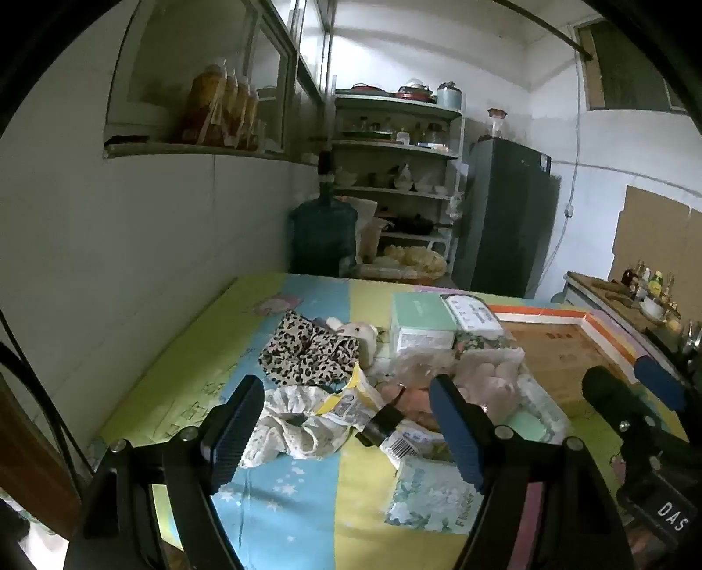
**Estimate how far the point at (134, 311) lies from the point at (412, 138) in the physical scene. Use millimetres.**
2290

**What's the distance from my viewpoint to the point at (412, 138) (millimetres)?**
1881

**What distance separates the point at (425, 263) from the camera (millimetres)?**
1319

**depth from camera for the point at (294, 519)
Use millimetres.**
146

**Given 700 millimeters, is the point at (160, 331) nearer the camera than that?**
Yes.

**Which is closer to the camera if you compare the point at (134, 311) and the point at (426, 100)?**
point at (134, 311)

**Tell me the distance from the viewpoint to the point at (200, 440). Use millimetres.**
66

